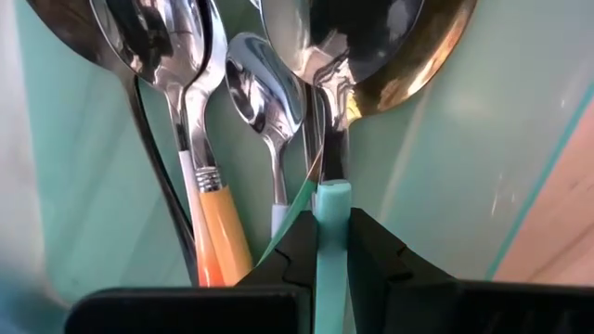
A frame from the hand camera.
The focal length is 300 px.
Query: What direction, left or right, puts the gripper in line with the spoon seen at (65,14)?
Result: I'm going with left.
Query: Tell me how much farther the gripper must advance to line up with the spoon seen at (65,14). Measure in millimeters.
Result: The spoon seen at (65,14): 26mm.
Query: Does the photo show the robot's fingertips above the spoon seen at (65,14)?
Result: No.
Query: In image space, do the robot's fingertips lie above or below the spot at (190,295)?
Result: The robot's fingertips appear above the spot at (190,295) in the camera image.
